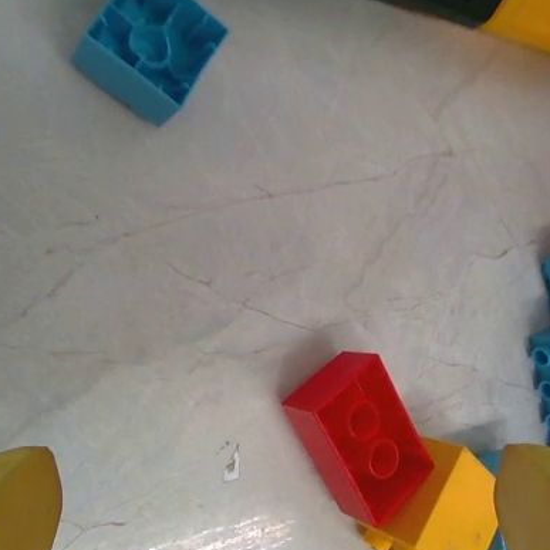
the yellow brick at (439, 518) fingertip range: 117 mm
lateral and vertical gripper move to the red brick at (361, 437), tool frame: 29 mm to the right, then 58 mm down
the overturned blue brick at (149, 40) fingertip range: 131 mm
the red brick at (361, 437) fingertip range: 96 mm
